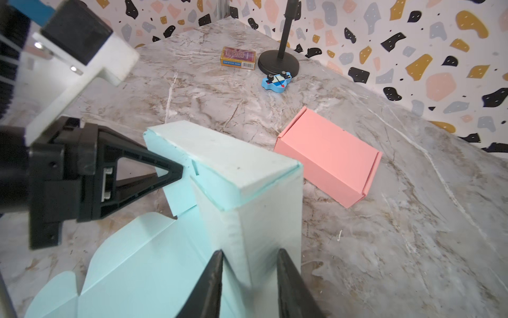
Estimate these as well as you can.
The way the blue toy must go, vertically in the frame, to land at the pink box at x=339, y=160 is down.
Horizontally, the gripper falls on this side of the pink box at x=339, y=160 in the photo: left
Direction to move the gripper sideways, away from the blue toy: left.
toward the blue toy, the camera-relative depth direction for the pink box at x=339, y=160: farther
